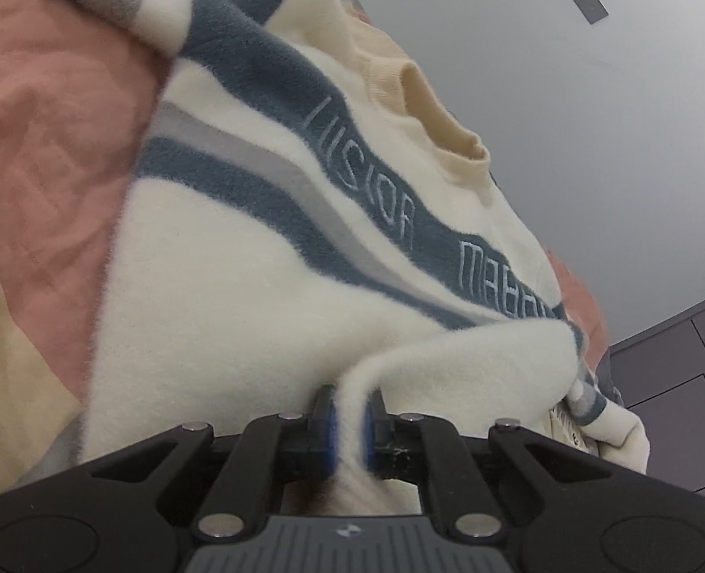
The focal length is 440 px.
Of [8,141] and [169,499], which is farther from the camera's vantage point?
[8,141]

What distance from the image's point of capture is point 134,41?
0.20 m

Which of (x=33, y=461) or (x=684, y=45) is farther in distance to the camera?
(x=684, y=45)

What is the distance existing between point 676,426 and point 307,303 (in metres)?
1.69

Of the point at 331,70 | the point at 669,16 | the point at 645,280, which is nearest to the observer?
the point at 331,70

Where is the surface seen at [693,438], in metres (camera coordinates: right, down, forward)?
(1.218, 0.537, 1.124)

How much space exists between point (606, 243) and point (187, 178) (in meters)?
1.84

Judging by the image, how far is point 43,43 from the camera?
0.500ft

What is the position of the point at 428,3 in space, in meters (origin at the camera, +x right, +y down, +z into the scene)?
(0.293, -1.098, 1.411)

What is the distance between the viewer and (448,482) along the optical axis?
0.239ft

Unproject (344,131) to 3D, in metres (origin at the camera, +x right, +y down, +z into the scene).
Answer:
(-0.006, -0.113, 0.304)

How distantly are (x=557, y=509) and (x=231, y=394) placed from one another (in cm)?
10.5

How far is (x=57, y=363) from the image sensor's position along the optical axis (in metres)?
0.12

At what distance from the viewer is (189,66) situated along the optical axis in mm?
206

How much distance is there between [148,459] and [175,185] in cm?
12.4

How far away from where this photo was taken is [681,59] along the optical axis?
1.16 metres

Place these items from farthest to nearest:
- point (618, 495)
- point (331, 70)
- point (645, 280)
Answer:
point (645, 280) → point (331, 70) → point (618, 495)

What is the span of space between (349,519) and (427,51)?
1752 mm

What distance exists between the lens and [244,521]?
61 millimetres

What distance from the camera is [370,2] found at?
1470mm

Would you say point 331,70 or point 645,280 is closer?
point 331,70

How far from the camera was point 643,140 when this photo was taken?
1.37 meters

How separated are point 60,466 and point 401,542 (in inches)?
4.22
